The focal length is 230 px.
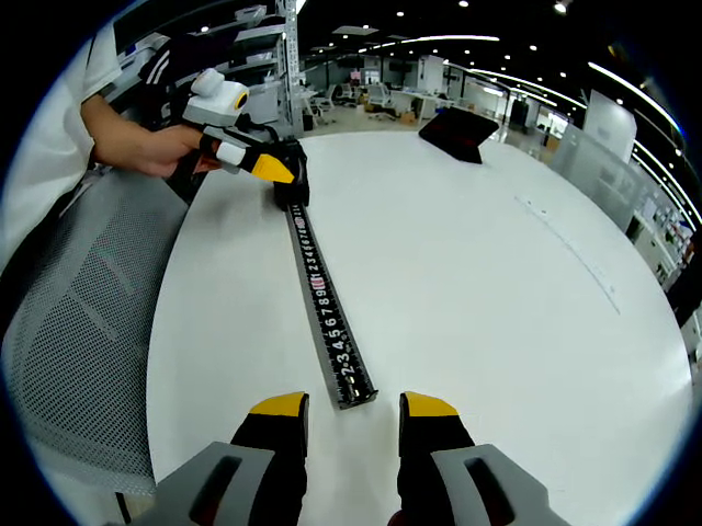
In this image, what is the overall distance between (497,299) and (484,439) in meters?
0.126

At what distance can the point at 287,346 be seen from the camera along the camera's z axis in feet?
0.538

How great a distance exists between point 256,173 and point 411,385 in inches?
9.99

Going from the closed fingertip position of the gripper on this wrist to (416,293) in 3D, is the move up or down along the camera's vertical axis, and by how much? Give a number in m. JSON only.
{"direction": "up", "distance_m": 0.049}

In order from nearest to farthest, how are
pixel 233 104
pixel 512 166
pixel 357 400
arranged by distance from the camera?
1. pixel 357 400
2. pixel 233 104
3. pixel 512 166

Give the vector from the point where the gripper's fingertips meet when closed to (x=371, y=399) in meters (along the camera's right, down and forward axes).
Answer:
(0.007, 0.016, 0.009)

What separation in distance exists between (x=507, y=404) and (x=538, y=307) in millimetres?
110

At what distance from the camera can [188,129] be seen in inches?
7.07

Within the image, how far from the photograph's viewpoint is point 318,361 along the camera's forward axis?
0.157 meters

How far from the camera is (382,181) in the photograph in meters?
0.331

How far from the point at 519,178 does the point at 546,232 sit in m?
0.212

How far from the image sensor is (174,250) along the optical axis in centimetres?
24.6

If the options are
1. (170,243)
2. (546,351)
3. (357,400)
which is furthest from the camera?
(170,243)

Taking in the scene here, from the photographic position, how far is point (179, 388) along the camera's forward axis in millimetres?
133

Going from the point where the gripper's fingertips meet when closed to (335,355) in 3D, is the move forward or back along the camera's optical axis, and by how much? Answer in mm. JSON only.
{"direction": "forward", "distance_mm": 26}

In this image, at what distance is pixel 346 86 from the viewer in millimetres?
4053

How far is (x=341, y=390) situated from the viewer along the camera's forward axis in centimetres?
13.3

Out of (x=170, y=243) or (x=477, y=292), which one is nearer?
(x=477, y=292)

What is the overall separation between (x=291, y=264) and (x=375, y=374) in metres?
0.129

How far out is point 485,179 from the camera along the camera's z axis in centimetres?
35.5

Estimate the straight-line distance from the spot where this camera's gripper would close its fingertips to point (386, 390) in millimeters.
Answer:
29

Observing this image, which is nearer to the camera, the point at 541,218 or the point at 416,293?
the point at 416,293

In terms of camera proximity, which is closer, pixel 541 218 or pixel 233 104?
pixel 233 104

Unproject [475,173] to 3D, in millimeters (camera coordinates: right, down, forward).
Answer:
(230, -200, 367)

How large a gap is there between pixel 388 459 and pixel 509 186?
1.502 feet

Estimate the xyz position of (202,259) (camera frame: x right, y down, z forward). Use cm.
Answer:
(-17.6, -2.2, 22.6)

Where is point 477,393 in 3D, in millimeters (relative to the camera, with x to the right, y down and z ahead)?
(89, 84, 136)
